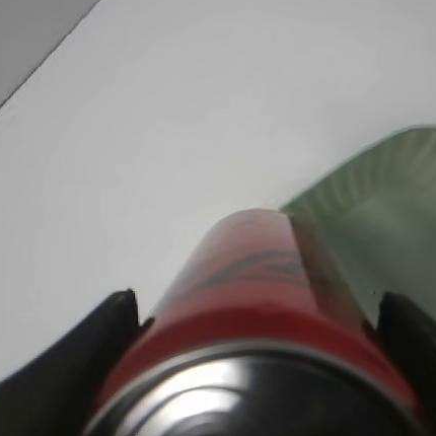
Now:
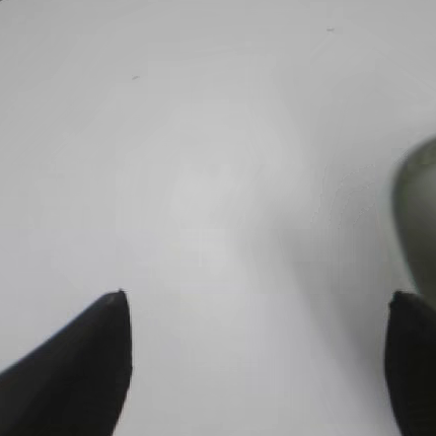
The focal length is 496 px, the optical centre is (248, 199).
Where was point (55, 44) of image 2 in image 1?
out of view
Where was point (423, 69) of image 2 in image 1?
[168, 196]
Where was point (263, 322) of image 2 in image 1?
out of view
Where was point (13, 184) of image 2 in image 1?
out of view
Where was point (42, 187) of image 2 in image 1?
out of view
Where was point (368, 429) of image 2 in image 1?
out of view
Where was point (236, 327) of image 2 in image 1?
out of view
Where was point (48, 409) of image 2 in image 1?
on the gripper
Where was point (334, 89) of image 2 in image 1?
[101, 240]
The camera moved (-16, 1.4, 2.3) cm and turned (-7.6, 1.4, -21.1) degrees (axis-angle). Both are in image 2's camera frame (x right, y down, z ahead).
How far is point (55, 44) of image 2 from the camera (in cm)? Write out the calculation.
In image 1: out of view, so can't triangulate
Estimated depth ≈ 33.7 cm
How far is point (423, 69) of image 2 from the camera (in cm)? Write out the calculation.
In image 1: (168, 196)
Lens distortion: small
With the camera's turn undone = (168, 196) rotated by (7.6, -1.4, 21.1) degrees = (173, 100)
Disparity in x = 173 - 423 = -250 px
Pixels from centre = 173 - 248 = -75 px
Depth = (focal length × move right - pixels from centre × move ahead) / disparity = (496 × (-16) - (-75) × 2.3) / (-250) = (-7936 - (-172.5)) / (-250) = -7763.5 / (-250) = 31.1 cm
